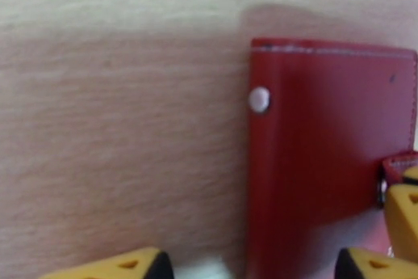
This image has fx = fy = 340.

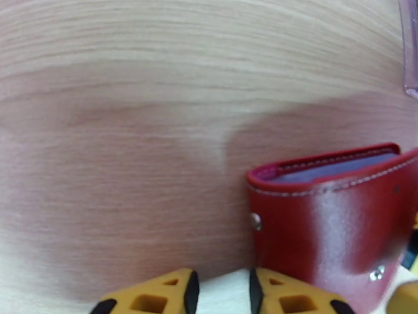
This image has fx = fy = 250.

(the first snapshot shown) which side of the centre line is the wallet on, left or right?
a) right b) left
a) right
